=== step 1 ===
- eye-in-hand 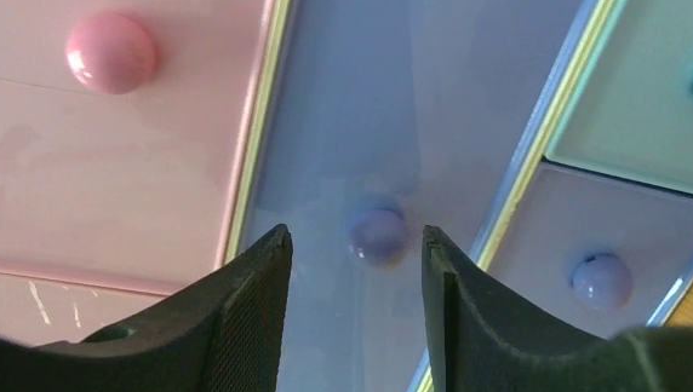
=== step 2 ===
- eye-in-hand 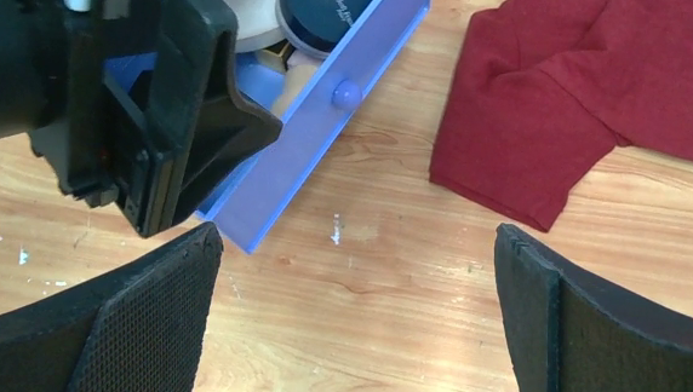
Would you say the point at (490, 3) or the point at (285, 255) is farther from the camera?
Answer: point at (490, 3)
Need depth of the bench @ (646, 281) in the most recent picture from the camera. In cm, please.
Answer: 37.8
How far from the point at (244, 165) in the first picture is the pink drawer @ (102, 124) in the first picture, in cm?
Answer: 3.8
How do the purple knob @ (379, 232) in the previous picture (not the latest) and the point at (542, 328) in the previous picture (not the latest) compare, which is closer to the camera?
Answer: point at (542, 328) in the previous picture (not the latest)
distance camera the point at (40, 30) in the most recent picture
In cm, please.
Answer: 14.9
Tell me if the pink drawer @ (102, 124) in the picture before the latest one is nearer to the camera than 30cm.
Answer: Yes.
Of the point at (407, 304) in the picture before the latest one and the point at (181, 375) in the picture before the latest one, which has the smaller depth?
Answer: point at (181, 375) in the picture before the latest one
